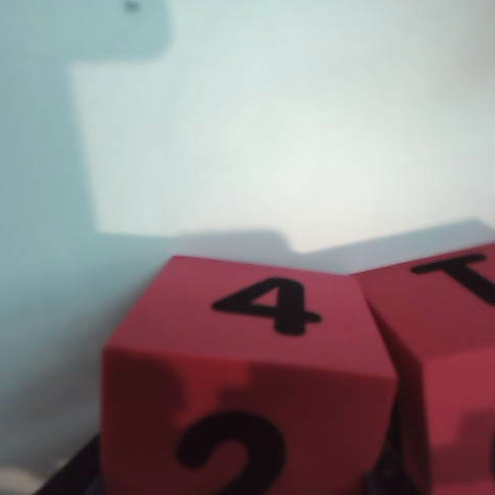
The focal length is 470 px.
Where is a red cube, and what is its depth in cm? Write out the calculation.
Pixel: (251, 376)
Edges: (103, 375), (395, 375)
Size in the image = 395 - 103 = 292 px
True size ≈ 4.6 cm
Distance from the camera = focal length · true size / size in the image = 470 · 4.6 / 292 = 7.4 cm
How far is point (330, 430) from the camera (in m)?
0.08
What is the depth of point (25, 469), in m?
0.14
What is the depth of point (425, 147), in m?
0.13
